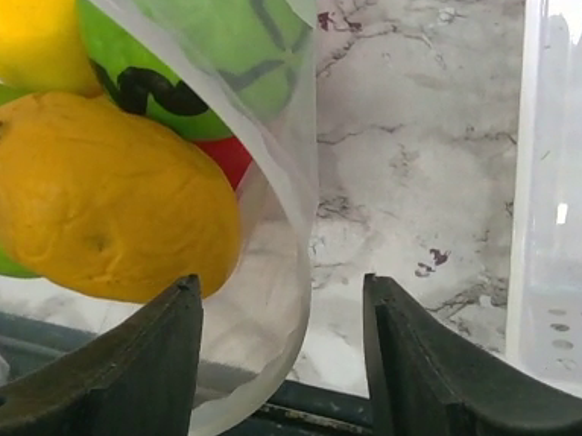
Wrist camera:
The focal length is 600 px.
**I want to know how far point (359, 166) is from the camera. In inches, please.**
12.4

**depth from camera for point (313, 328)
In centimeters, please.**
34.9

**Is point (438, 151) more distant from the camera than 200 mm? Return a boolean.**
true

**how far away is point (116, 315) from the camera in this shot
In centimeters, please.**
39.7

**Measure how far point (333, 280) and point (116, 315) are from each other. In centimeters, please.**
15.5

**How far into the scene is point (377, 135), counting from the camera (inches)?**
12.1

